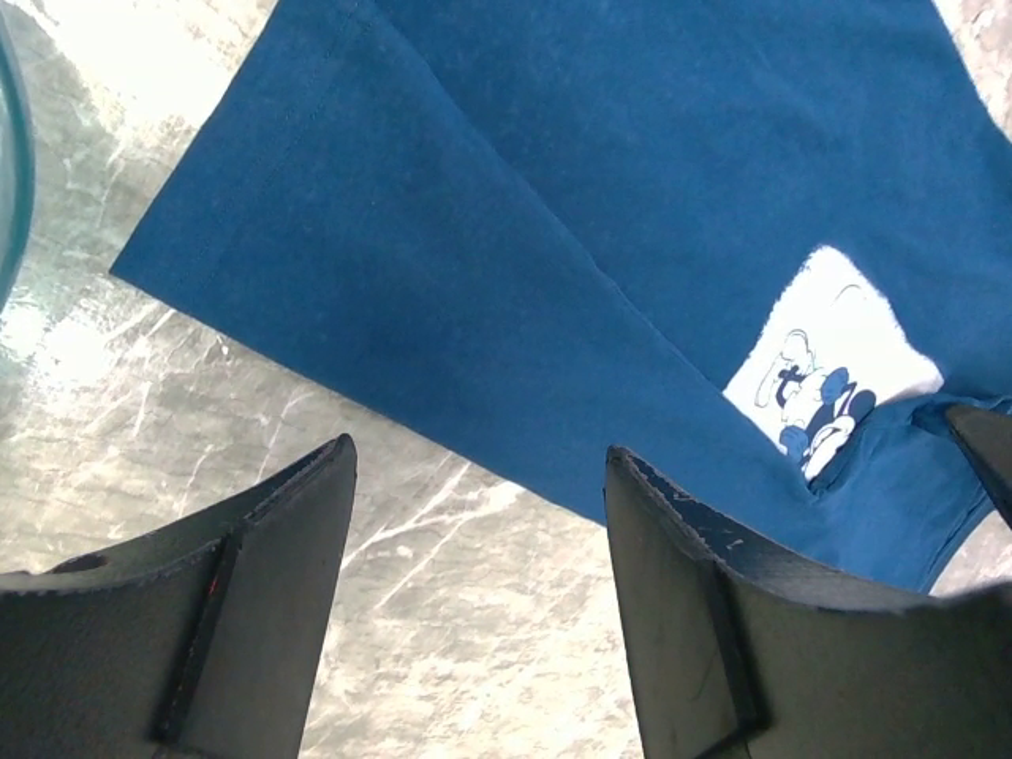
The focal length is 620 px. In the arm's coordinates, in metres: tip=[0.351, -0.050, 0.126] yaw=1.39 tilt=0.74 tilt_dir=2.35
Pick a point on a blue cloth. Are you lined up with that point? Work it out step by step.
Blue cloth: pixel (522, 225)
Where the gripper would land if lowered straight down: (360, 355)
Gap right in the picture ≈ 0.069 m
Gap up in the picture ≈ 0.049 m
Picture right, in the arm's axes = (cos(yaw), sin(yaw)) = (cos(1.39), sin(1.39)) = (0.180, 0.984)
Picture up, in the arm's axes = (-sin(yaw), cos(yaw)) = (-0.984, 0.180)
Move = gap right × picture right + gap up × picture up = 0.069 × (0.180, 0.984) + 0.049 × (-0.984, 0.180) = (-0.036, 0.077) m
Goal = tip + move = (0.351, -0.050) + (-0.036, 0.077) = (0.315, 0.027) m
Distance to move = √((-0.036)² + 0.077²) = 0.085 m
Lined up (within 0.02 m)? 0.085 ≥ 0.02, so no
